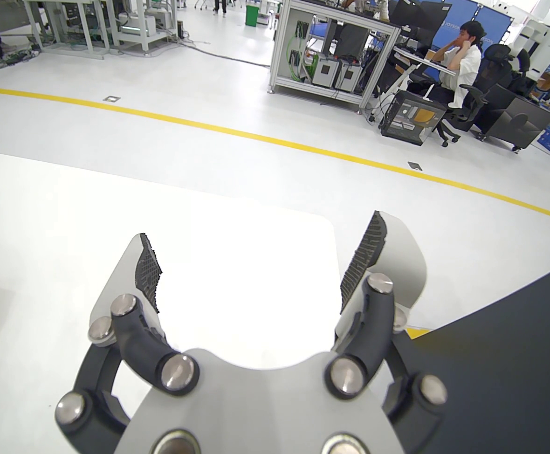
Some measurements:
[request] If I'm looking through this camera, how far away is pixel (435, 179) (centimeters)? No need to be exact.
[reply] 203 cm.
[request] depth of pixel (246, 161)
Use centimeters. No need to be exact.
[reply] 167 cm.
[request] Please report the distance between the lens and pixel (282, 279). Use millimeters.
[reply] 344 mm.
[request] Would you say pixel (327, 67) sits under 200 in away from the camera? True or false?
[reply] True.
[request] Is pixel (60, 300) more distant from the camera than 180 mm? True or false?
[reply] True.
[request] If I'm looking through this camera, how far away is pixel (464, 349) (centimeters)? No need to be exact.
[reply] 68 cm.
